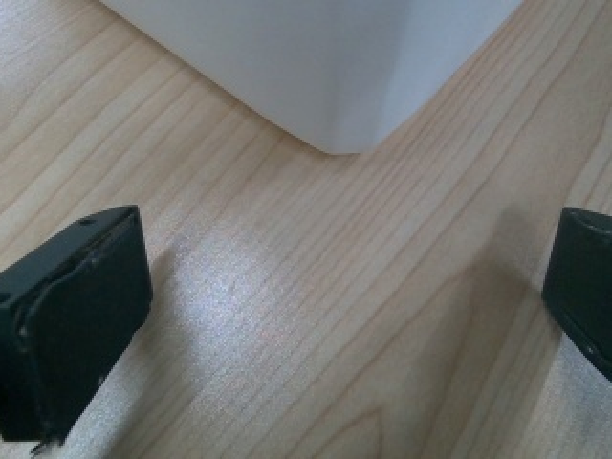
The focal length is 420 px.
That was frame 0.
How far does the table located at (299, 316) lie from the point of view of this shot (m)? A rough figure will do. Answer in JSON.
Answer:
{"answer_m": 0.10}
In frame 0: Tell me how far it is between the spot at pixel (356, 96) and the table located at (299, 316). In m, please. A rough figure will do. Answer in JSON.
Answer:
{"answer_m": 0.05}
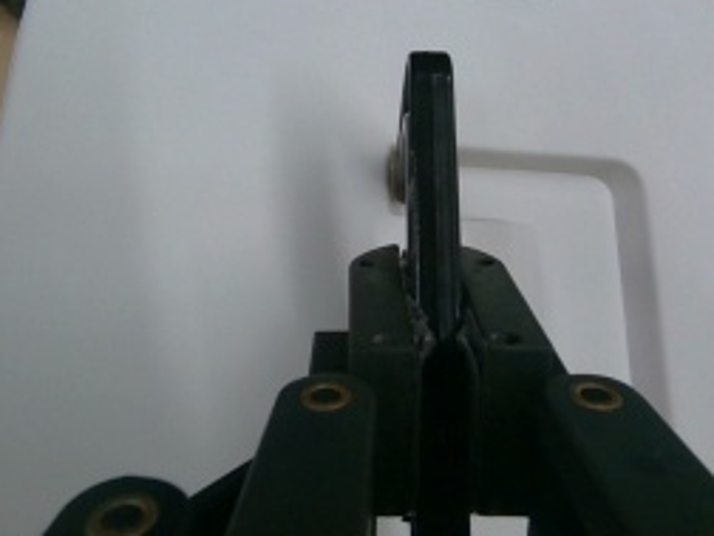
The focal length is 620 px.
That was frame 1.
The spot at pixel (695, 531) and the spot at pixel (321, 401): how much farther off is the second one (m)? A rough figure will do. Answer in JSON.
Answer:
{"answer_m": 0.02}
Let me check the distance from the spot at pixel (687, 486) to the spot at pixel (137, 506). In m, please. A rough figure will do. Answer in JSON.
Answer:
{"answer_m": 0.05}
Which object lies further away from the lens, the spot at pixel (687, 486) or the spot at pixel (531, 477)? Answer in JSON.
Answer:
{"answer": "spot at pixel (531, 477)"}
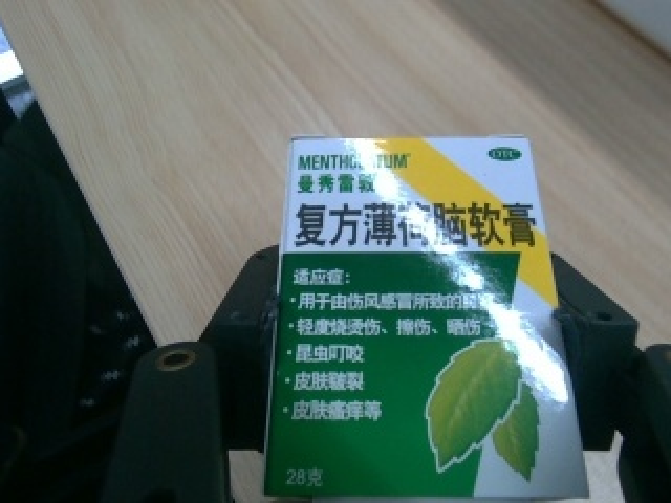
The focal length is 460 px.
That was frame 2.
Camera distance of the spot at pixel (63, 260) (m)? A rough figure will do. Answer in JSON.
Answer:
{"answer_m": 0.19}
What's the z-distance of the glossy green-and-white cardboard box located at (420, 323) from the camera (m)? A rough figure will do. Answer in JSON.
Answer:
{"answer_m": 0.07}
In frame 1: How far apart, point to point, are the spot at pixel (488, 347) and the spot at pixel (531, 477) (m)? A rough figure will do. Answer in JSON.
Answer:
{"answer_m": 0.02}
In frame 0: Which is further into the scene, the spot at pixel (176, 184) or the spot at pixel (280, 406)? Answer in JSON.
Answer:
{"answer": "spot at pixel (176, 184)"}
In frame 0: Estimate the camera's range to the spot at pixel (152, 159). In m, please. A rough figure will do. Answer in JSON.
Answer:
{"answer_m": 0.11}
